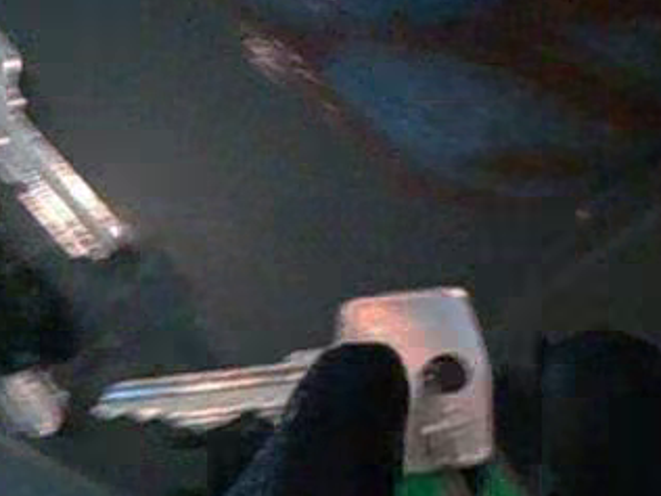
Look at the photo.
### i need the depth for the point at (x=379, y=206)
0.129 m

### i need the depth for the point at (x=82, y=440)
0.121 m

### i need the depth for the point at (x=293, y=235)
0.128 m

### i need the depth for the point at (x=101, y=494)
0.119 m

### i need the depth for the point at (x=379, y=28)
0.137 m

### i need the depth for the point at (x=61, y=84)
0.133 m

